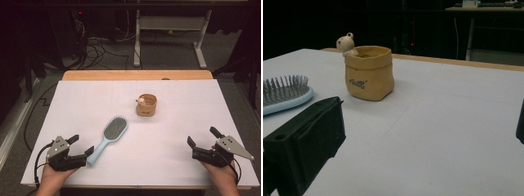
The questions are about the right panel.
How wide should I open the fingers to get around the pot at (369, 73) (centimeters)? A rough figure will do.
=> 8 cm.
